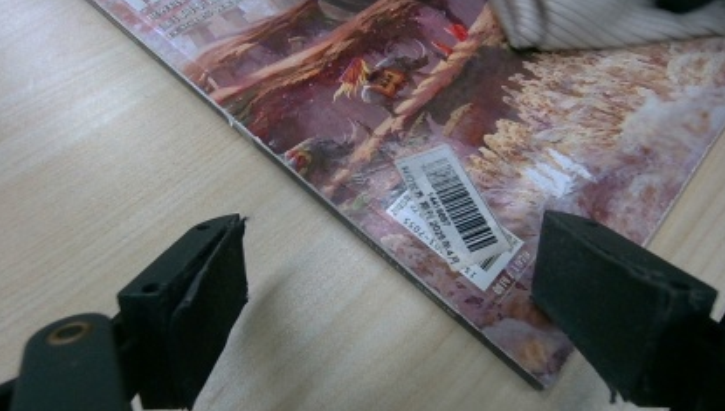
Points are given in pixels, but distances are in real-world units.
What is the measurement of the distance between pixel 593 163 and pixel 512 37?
62mm

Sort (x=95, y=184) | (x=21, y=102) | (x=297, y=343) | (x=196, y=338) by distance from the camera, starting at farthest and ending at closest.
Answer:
1. (x=21, y=102)
2. (x=95, y=184)
3. (x=297, y=343)
4. (x=196, y=338)

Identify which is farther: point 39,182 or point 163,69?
point 163,69

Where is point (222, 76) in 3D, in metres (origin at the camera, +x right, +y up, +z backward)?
(-0.053, 0.049, -0.143)

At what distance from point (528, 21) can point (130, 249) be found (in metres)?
0.167

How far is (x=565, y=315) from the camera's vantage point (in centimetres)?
7.8

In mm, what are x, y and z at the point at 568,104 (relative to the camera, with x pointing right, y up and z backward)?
(72, 35, -132)

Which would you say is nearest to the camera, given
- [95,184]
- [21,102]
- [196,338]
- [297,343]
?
[196,338]

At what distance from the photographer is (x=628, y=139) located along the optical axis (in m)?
0.123

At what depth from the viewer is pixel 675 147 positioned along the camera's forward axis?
0.121 m

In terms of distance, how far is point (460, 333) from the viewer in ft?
0.332

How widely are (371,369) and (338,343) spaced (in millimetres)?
11

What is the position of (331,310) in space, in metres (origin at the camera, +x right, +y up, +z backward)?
(-0.009, -0.029, -0.106)

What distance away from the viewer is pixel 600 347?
69 mm

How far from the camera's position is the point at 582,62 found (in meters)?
0.142

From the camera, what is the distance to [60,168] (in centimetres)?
13.2

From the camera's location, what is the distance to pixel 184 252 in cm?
7.3

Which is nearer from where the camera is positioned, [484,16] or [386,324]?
[386,324]

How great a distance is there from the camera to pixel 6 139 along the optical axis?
14.0 centimetres

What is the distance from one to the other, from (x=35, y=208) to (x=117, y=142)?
0.110ft

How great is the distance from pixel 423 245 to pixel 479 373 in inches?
1.40

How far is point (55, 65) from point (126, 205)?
87 mm

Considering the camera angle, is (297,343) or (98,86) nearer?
(297,343)
